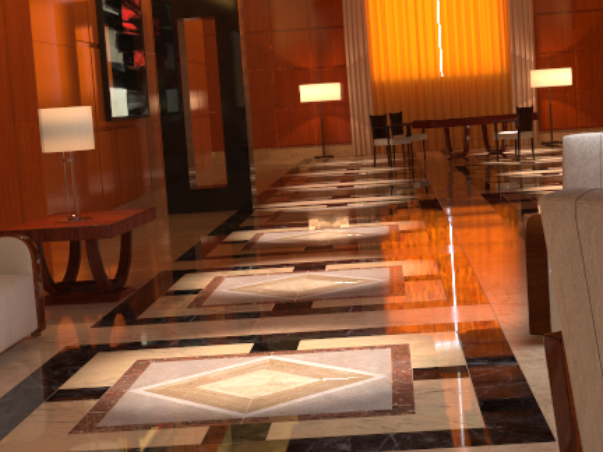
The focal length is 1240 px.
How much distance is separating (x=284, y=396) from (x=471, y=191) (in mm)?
9806

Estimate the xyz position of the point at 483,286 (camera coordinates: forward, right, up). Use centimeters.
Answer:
(762, 113, -38)

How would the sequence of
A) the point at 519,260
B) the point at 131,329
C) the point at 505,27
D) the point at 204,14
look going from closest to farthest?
1. the point at 131,329
2. the point at 519,260
3. the point at 204,14
4. the point at 505,27

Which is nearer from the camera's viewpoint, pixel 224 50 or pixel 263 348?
pixel 263 348

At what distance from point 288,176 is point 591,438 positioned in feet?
55.7

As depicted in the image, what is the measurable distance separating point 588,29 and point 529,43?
4.12 feet

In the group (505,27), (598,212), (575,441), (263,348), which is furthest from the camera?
(505,27)

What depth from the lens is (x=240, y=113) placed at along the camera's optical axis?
46.6 feet

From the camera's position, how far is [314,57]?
2559 cm

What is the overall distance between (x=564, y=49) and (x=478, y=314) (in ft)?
63.9

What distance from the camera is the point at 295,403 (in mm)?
5030

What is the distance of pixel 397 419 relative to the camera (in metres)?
4.67

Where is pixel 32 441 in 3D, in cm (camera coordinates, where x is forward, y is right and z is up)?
(476, -102, -82)

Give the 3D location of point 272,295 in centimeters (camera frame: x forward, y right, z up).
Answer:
(789, -18, -44)

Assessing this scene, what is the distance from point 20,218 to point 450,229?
3.70 metres

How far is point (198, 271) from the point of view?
928 cm

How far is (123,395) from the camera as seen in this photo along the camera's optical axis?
5.42m

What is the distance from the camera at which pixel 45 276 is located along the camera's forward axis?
7993 mm

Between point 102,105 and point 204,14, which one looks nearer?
point 102,105

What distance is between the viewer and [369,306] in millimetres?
7216

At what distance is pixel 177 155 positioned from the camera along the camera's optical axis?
47.0ft

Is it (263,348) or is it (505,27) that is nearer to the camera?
(263,348)

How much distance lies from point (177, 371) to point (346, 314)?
4.78 ft
